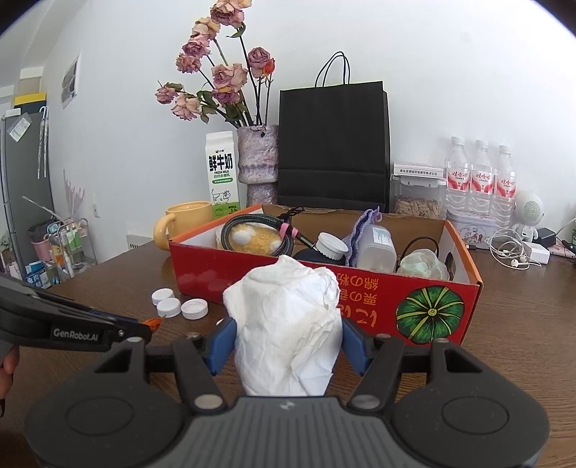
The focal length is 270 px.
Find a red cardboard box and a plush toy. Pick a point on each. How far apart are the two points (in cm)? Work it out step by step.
Red cardboard box: at (418, 311), depth: about 19.9 cm
Plush toy: at (251, 238), depth: about 33.4 cm
Offset across the image: about 16.9 cm
Depth offset = 33.4 - 19.9 = 13.5 cm
Straight-line distance = sqrt(offset across the image^2 + depth offset^2) = sqrt(16.9^2 + 13.5^2) = 21.6 cm
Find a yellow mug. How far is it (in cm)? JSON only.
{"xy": [184, 216], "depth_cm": 45.9}
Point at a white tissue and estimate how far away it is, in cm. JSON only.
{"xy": [283, 307], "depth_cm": 13.1}
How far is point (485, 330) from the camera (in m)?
0.219
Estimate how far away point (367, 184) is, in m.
0.528
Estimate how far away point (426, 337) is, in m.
0.205
